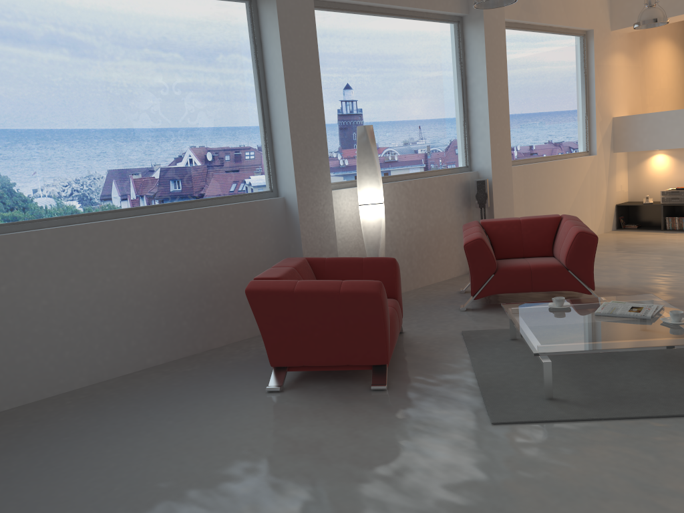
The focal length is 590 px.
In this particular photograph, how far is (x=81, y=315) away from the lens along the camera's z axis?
438 centimetres

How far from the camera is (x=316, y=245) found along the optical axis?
5.44m

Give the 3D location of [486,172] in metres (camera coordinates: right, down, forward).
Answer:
(1.72, -1.00, 7.04)

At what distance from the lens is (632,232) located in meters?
8.97

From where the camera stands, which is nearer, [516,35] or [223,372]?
[223,372]

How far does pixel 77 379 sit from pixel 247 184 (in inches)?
83.9

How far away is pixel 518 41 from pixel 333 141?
11.1 ft

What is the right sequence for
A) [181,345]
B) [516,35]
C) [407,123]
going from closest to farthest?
1. [181,345]
2. [407,123]
3. [516,35]

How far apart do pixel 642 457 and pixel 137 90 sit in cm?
420

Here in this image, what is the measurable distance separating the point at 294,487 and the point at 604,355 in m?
2.40

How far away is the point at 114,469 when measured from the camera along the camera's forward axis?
3.11 meters

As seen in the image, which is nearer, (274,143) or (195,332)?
(195,332)

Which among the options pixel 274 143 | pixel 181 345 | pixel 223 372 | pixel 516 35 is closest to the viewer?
pixel 223 372

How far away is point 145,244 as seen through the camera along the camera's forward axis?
4.65 metres

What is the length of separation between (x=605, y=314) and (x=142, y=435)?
9.94ft

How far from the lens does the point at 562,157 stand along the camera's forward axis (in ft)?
27.7

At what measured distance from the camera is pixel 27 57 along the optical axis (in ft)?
13.6

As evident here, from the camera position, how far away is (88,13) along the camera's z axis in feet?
14.4

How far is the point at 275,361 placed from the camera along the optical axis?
4026 mm

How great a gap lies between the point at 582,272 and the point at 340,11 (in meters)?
3.38

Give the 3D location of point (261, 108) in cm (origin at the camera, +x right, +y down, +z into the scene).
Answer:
(-73, -133, 534)

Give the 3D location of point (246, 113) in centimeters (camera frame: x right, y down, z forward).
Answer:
(-85, -127, 526)

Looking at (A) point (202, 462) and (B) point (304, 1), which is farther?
(B) point (304, 1)
